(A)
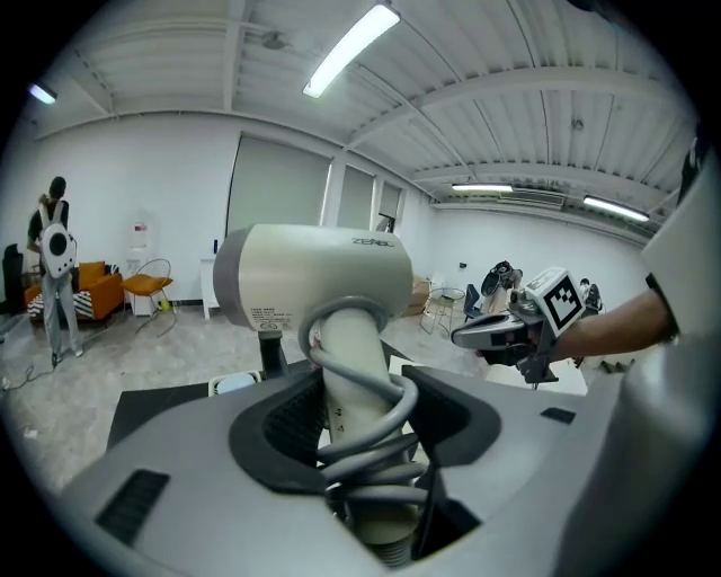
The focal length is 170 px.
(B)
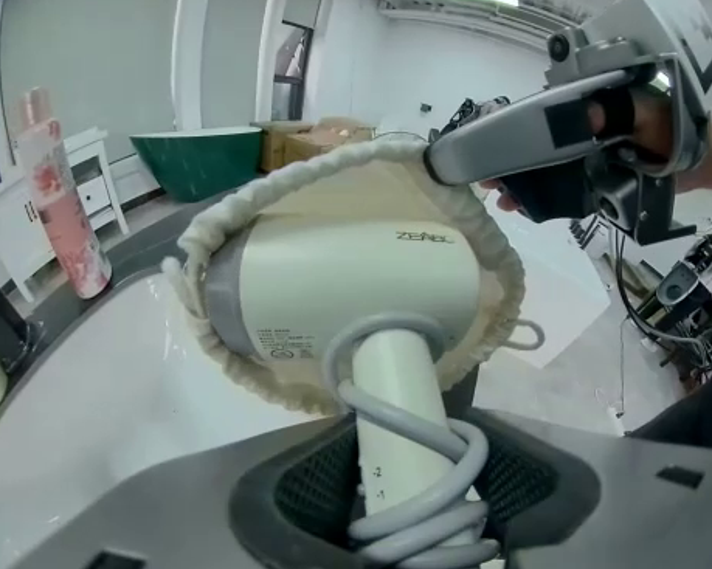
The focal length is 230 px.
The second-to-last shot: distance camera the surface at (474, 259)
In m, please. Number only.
3.70
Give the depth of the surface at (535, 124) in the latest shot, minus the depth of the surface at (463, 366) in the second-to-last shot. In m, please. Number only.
-1.60
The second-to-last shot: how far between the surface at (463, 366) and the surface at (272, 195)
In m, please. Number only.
3.46
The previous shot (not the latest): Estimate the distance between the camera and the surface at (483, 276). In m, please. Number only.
3.55
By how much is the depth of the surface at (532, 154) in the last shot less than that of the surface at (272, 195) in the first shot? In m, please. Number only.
2.13
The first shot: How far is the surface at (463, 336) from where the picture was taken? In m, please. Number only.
0.21
